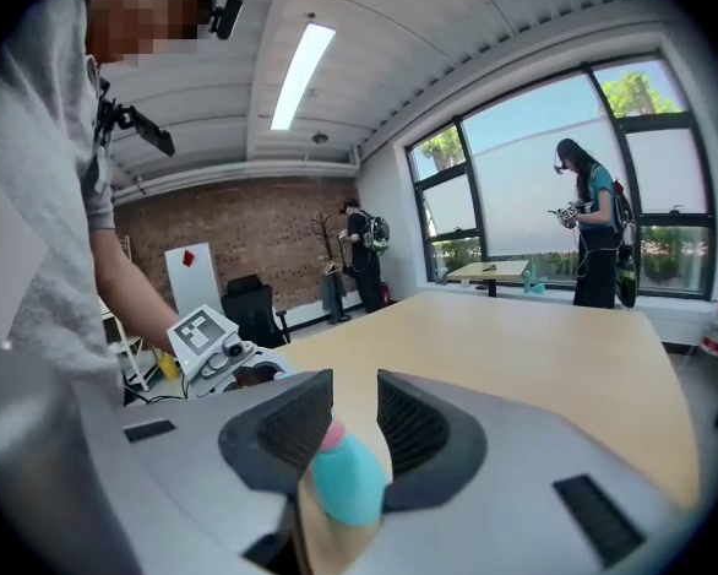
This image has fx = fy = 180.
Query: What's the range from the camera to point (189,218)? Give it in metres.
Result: Looking through the camera, point (189,218) is about 2.037m away.
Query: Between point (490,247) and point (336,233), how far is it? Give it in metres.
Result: The vector from point (336,233) to point (490,247) has a length of 2.451m.
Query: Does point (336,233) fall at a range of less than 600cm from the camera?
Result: yes
